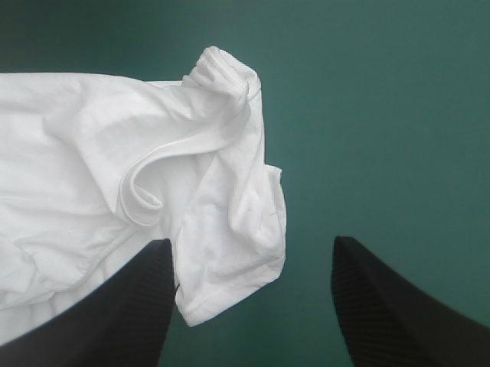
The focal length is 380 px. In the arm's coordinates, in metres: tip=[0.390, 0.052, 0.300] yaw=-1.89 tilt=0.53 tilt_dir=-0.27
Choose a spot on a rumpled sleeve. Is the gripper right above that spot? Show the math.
Rumpled sleeve: at (229, 229)
Spot straight below the gripper: (250, 243)
Error right in the picture ~ -0.019 m
Error up in the picture ~ 0.010 m
Picture right, in the arm's axes = (cos(yaw), sin(yaw)) = (cos(-1.89), sin(-1.89)) = (-0.314, -0.949)
Picture up, in the arm's axes = (-sin(yaw), cos(yaw)) = (0.949, -0.314)
Move = error right * picture right + error up * picture up = -0.019 * (-0.314, -0.949) + 0.010 * (0.949, -0.314) = (0.015, 0.015) m
Goal = tip + move = (0.390, 0.052) + (0.015, 0.015) = (0.405, 0.067) m
Distance to move = sqrt(0.015**2 + 0.015**2) = 0.021 m
Lined up (within 0.02 m)? 0.021 >= 0.02, so no
